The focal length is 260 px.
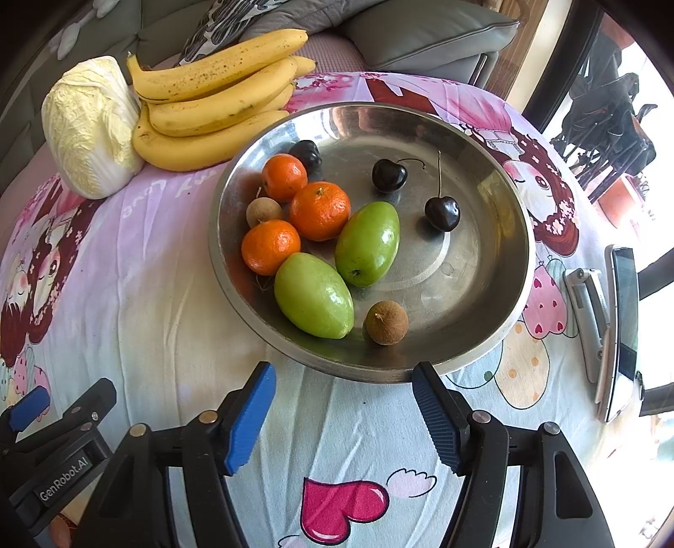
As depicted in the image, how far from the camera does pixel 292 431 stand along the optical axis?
143mm

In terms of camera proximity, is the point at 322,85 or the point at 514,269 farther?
the point at 322,85

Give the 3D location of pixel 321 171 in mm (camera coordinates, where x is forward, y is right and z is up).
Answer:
(216, -18, 114)

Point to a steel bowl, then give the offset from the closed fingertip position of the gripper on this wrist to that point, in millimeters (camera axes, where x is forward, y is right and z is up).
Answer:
(497, 177), offset (58, 142, 145)

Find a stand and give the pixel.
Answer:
(587, 326)

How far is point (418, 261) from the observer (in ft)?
0.625

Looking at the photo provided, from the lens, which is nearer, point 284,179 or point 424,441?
point 424,441

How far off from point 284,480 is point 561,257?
0.316 metres

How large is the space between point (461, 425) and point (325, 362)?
0.079 meters

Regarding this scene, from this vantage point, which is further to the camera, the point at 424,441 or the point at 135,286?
the point at 135,286

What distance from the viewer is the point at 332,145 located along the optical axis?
0.224 meters

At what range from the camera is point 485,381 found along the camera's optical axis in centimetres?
15.6

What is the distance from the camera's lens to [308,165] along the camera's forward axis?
0.663 feet

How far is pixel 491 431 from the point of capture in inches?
2.49

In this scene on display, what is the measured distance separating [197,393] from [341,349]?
0.104 meters

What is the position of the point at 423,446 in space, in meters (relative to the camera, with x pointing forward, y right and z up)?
(0.140, 0.053, -0.096)

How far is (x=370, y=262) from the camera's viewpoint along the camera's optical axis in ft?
0.508

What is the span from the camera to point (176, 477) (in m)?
0.123

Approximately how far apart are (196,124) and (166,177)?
0.072m

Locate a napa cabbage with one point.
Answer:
[91,127]
